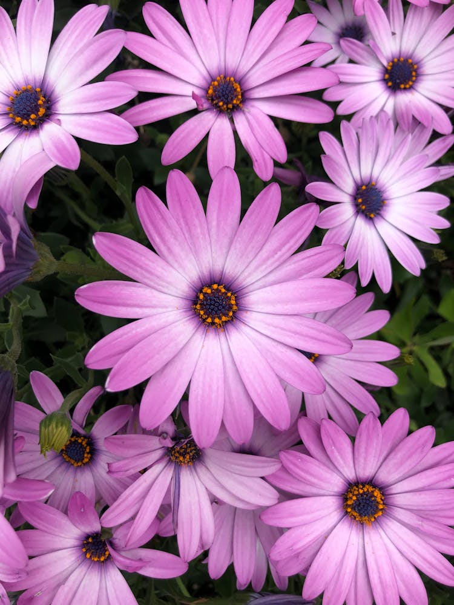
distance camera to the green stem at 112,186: 0.251 m.
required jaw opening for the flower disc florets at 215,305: 0.011 m.
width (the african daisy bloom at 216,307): 0.066 m.
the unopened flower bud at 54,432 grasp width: 0.008 m.
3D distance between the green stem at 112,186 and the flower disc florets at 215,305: 0.061 m.
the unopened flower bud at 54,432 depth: 0.203 m.
